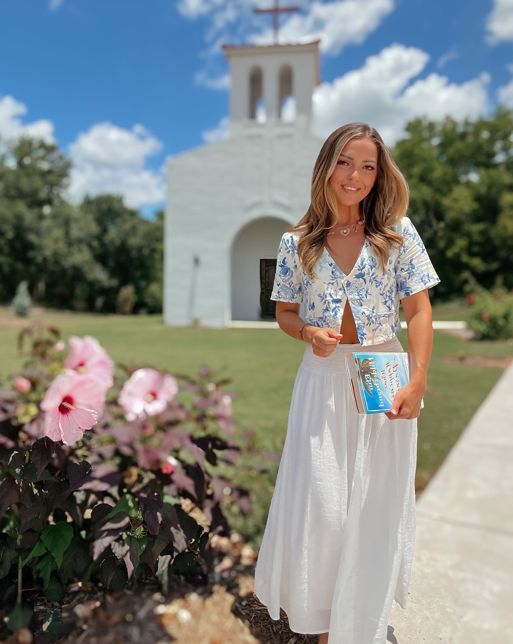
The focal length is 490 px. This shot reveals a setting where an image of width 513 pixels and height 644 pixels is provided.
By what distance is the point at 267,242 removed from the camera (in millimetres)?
12586

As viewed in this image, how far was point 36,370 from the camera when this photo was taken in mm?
2240

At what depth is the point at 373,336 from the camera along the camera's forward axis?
4.31 feet

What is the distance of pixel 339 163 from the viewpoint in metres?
1.31

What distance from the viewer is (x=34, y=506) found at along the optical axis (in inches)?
50.2

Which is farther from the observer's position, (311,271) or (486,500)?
(486,500)

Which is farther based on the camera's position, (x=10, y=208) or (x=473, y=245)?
(x=10, y=208)

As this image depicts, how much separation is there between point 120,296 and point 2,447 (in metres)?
22.3

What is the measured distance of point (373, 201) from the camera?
1.38 metres

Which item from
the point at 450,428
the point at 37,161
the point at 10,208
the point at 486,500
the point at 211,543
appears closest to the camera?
the point at 211,543

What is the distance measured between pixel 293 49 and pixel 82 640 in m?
12.3

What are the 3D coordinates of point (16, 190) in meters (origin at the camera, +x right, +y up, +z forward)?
(-11.98, 6.55, 24.50)

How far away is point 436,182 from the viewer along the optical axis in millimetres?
5555

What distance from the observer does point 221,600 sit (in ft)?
5.72

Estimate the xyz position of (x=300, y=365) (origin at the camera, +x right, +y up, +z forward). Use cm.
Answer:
(13, -13, 145)

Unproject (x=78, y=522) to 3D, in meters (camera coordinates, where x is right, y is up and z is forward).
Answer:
(-0.55, -0.62, 1.51)

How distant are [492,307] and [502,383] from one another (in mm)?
4717

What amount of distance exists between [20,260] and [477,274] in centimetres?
2018

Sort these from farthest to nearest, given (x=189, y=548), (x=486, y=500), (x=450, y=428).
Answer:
(x=450, y=428), (x=486, y=500), (x=189, y=548)

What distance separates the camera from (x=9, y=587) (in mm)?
1319

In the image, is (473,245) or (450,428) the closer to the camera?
(450,428)

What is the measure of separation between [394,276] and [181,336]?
32.1ft

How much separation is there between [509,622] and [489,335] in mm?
9777
